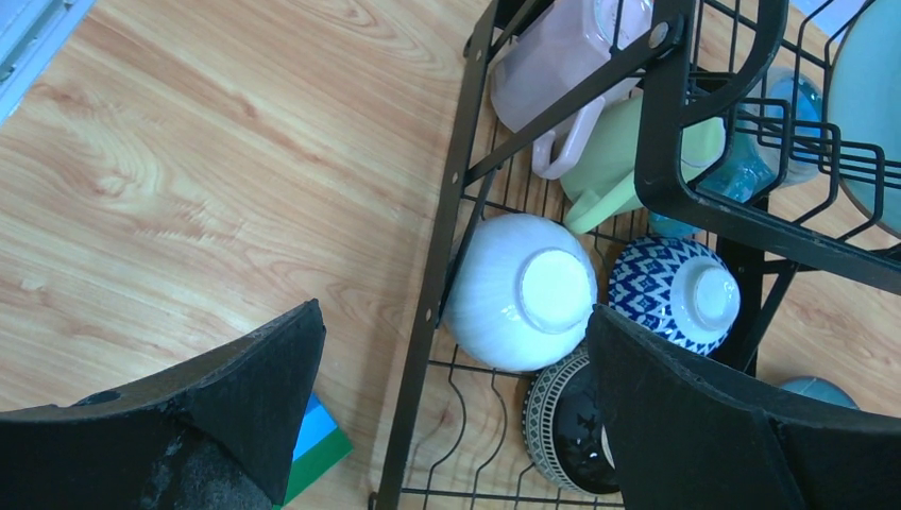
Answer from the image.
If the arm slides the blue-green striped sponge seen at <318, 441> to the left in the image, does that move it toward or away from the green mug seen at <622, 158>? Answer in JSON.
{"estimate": "away from"}
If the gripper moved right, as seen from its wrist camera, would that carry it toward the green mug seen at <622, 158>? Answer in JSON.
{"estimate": "yes"}
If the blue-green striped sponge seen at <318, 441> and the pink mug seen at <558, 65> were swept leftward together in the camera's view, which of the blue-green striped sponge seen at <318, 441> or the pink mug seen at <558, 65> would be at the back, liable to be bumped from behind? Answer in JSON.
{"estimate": "the pink mug"}
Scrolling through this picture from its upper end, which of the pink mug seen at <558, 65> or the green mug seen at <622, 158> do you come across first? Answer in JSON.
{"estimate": "the pink mug"}
